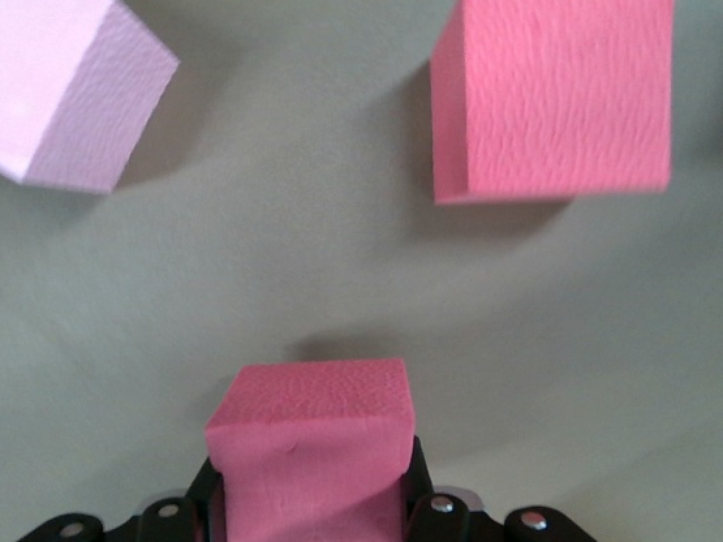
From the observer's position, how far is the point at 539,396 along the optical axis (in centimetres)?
21.9

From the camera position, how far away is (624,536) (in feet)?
0.740

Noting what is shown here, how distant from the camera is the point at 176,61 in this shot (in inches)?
7.88

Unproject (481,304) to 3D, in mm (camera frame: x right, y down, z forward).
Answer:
(50, 14, 214)

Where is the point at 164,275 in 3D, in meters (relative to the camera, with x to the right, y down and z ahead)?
(-0.083, 0.002, 0.210)

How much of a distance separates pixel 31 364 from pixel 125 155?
0.326 ft

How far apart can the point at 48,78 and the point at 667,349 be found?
0.251 meters

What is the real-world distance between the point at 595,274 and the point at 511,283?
3.6cm

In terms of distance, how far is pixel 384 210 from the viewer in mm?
209

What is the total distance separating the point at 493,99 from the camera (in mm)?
147

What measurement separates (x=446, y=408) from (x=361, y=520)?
0.301 ft

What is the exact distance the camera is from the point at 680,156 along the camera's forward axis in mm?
210

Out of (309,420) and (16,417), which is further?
(16,417)

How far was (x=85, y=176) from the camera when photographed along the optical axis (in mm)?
180

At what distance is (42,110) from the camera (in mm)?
144

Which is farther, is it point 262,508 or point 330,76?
point 330,76

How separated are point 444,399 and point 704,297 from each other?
4.67 inches

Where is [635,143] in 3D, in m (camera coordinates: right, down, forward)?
(0.080, -0.037, 0.149)

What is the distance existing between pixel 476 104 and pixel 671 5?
6.2cm

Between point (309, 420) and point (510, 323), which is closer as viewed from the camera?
point (309, 420)

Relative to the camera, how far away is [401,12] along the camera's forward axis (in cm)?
20.2

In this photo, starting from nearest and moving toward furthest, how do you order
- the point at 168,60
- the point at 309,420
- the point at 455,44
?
the point at 309,420, the point at 455,44, the point at 168,60

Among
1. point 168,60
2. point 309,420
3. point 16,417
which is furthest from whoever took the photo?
point 16,417
